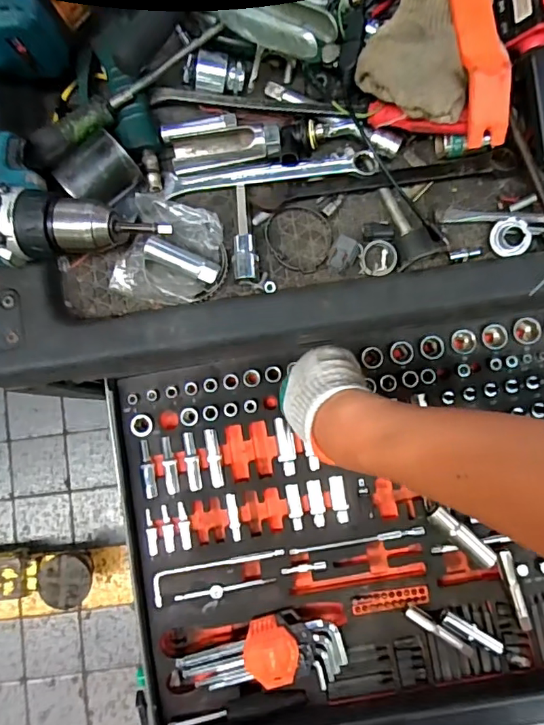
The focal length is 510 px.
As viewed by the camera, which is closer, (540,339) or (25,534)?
(540,339)

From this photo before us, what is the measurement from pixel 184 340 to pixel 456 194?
0.264 metres

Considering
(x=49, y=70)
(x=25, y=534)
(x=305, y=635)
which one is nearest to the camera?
(x=49, y=70)

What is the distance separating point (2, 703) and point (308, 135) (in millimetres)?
1503

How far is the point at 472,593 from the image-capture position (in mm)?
550

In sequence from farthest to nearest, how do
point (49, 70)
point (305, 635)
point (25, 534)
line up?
point (25, 534), point (305, 635), point (49, 70)

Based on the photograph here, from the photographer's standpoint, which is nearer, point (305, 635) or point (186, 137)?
point (186, 137)

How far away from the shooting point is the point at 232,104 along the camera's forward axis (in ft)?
1.421

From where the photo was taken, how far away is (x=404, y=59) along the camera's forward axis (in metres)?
0.376

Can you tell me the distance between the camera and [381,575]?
555mm

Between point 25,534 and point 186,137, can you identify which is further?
point 25,534

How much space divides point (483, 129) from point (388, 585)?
0.455 meters

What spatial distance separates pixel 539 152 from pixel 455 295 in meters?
0.127

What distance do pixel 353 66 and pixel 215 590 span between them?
51.5 cm

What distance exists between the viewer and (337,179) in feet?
1.393

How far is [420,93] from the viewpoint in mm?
379

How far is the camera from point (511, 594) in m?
0.532

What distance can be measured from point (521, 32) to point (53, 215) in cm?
38.1

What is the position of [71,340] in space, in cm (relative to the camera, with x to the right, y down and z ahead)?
(-16.1, -1.8, 40.7)

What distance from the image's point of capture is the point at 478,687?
53.0cm

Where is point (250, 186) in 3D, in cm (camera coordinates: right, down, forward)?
(-1.8, -15.2, 43.8)

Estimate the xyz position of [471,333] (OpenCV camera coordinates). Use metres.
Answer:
(0.223, -0.033, 0.567)

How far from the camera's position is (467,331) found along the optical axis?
0.568 meters
